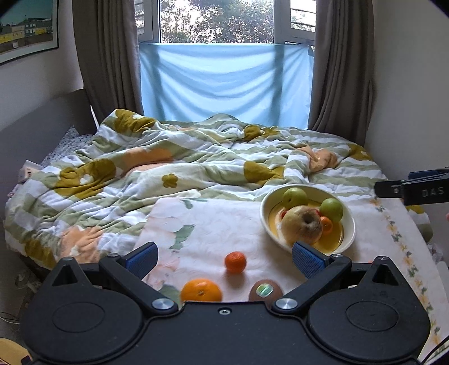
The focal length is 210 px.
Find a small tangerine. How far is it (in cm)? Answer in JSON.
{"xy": [235, 262], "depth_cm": 30.9}
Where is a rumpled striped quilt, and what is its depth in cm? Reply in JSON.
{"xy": [196, 157], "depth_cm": 94.8}
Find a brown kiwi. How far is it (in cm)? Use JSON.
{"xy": [264, 290], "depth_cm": 25.6}
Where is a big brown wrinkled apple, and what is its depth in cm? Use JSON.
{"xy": [301, 225], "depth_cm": 31.2}
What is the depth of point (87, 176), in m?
0.818
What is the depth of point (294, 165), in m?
0.833
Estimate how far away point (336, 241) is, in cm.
35.4
